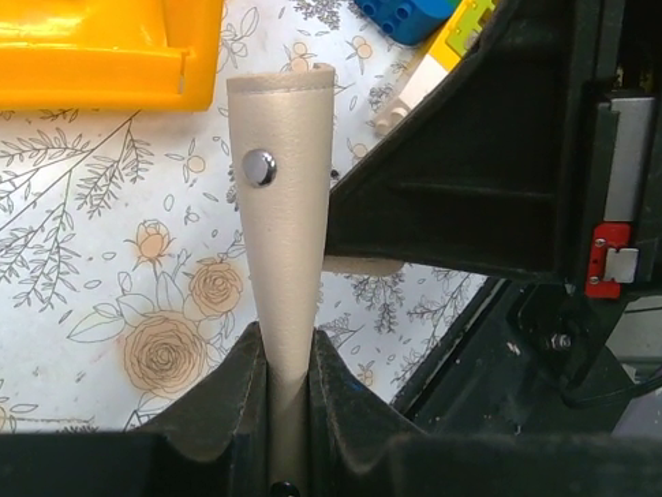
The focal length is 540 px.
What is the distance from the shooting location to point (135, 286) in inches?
9.84

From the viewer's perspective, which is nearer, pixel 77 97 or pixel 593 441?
pixel 593 441

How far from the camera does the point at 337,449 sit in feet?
0.21

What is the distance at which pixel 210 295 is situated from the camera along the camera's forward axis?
10.46 inches

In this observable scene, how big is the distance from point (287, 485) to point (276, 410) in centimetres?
1.8

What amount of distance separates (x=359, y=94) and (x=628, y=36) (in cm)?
21.3

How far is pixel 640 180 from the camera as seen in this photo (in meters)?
0.13

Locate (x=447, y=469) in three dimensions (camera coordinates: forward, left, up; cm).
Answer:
(3.3, -0.7, -1.4)

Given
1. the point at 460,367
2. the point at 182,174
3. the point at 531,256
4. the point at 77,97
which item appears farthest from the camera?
the point at 460,367

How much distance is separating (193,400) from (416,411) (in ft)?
0.80

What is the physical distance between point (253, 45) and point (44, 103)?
125 millimetres

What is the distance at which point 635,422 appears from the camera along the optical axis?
385 millimetres

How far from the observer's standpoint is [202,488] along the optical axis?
44 mm

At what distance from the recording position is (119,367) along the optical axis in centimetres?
24.0

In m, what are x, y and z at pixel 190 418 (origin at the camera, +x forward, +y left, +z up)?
(0.081, 0.022, -0.026)

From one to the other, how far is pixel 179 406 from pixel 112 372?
0.17 meters

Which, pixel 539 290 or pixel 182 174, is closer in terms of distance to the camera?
pixel 182 174

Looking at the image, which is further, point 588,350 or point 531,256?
point 588,350

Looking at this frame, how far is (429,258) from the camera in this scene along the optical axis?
167 mm

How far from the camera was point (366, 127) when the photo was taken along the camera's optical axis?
327 millimetres

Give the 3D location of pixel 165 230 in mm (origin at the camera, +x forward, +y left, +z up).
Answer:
(262, 82, 9)

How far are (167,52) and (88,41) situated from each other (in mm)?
57

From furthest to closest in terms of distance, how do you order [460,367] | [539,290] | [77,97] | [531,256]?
[539,290] → [460,367] → [77,97] → [531,256]
